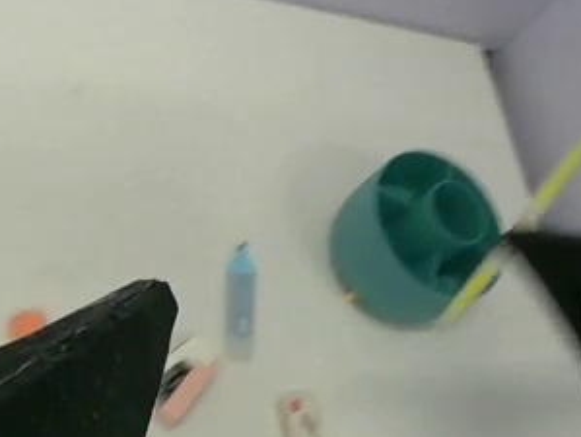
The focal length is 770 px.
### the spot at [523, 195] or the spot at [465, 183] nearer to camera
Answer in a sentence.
Comparing the spot at [523, 195] with the spot at [465, 183], the nearer to the camera is the spot at [465, 183].

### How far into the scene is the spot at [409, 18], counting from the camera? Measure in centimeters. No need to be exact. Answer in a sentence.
The range from the camera to the spot at [409, 18] is 91 centimetres.

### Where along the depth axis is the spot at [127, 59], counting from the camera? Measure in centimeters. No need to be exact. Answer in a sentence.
From where the picture was taken, the spot at [127, 59] is about 71 centimetres away.

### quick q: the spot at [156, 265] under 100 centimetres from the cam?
Yep

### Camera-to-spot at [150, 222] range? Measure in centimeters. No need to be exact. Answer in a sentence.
Seen from the camera, the spot at [150, 222] lies at a depth of 65 centimetres.

